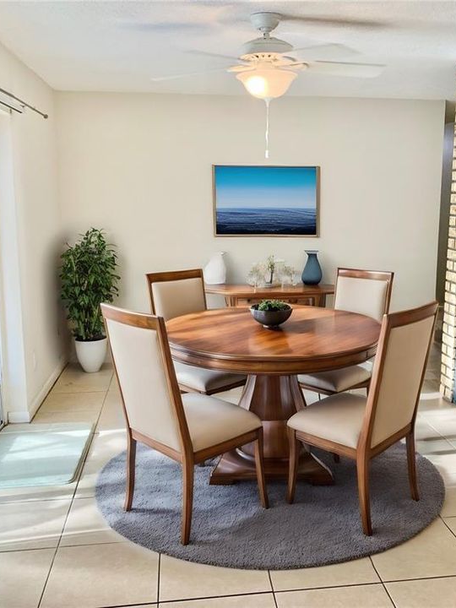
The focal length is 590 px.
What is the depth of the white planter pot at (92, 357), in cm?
496.9
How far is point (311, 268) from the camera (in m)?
5.215
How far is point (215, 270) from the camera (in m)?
5.203
